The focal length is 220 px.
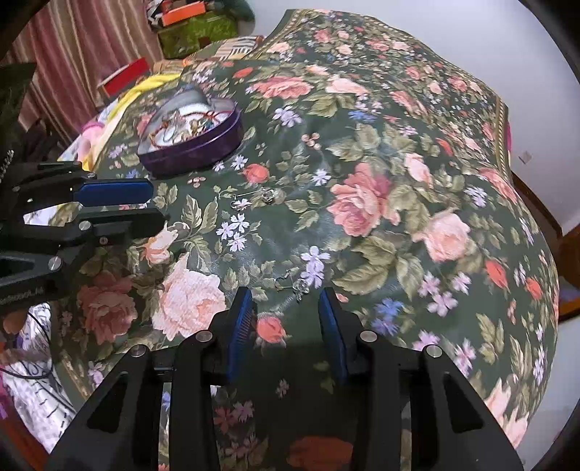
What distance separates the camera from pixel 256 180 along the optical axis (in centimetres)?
18.1

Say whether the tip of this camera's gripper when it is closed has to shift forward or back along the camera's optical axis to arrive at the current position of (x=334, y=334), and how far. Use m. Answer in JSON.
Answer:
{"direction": "back", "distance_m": 0.048}

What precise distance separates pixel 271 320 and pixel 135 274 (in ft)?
0.356

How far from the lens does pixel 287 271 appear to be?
147 millimetres

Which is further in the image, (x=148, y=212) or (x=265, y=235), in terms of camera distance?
(x=265, y=235)

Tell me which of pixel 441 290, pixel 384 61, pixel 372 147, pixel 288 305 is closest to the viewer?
pixel 441 290

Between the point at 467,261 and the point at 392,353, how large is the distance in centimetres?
8.3

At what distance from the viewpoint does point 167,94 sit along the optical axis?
24.7cm

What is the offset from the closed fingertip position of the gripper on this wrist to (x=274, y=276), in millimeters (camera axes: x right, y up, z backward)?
(-6, 12, -16)

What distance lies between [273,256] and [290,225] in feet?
0.088

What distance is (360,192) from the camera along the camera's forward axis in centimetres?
15.8

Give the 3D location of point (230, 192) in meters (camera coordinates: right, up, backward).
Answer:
(-0.041, 0.038, -0.172)

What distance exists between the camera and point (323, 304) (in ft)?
0.338

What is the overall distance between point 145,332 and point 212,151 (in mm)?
154

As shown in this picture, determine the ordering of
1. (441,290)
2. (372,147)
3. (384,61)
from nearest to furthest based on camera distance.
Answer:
1. (441,290)
2. (372,147)
3. (384,61)

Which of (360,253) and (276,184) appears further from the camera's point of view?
(276,184)

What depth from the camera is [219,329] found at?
3.09 inches

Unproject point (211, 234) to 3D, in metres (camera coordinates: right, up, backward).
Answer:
(-0.051, 0.003, -0.156)

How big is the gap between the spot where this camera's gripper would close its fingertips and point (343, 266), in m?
0.046

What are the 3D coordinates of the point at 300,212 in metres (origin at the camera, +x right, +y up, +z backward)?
(0.013, 0.020, -0.164)

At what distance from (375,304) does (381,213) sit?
0.214 feet

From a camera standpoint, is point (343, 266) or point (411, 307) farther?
point (343, 266)

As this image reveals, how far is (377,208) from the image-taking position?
0.484ft

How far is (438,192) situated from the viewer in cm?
14.7

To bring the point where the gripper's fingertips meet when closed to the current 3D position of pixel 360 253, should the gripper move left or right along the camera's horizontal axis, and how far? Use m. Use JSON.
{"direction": "right", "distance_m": 0.050}

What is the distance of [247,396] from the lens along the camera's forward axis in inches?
4.14

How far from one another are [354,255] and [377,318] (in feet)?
0.167
